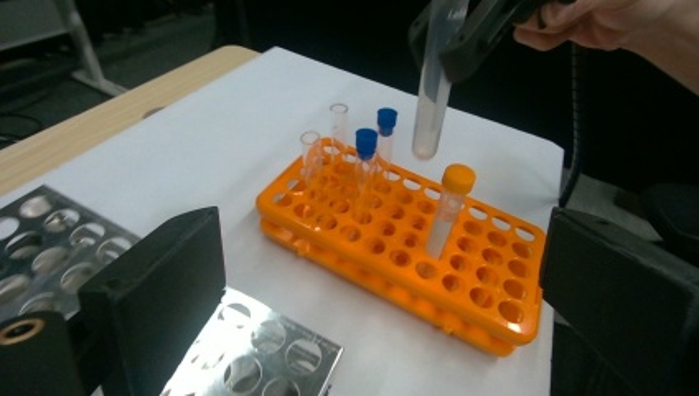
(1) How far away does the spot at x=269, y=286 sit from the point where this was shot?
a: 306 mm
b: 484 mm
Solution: a
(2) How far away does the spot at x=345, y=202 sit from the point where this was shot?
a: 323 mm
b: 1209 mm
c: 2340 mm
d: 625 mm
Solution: a
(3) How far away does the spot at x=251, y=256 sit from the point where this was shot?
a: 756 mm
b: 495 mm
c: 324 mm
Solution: c
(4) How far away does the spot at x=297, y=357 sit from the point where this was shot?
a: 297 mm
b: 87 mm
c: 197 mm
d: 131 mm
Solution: c
